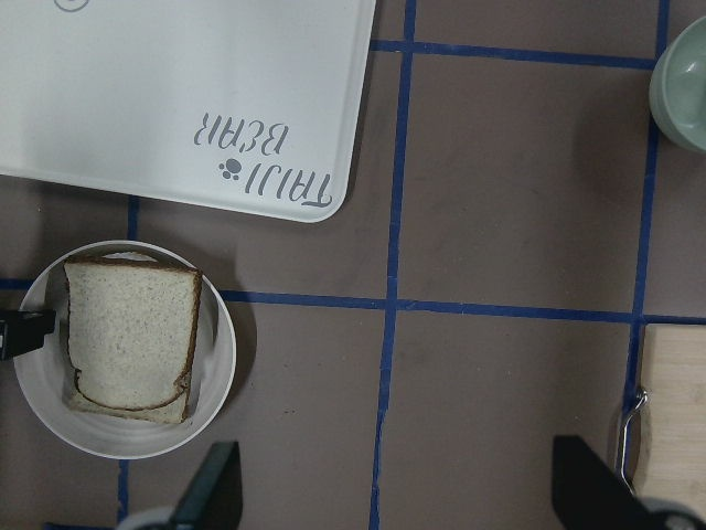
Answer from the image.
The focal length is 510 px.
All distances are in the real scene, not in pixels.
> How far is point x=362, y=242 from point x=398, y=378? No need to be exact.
134 millimetres
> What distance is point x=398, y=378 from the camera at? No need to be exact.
491 millimetres
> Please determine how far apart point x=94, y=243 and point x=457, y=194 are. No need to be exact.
331 millimetres
